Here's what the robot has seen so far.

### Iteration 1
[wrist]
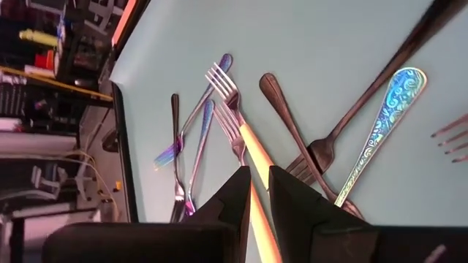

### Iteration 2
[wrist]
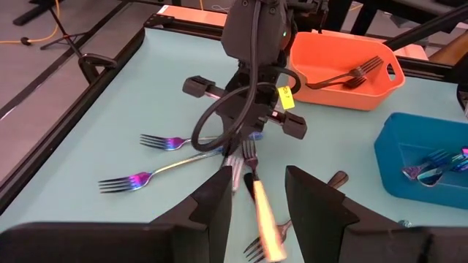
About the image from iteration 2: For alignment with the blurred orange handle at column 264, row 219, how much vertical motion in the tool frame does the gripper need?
Just 159 millimetres down.
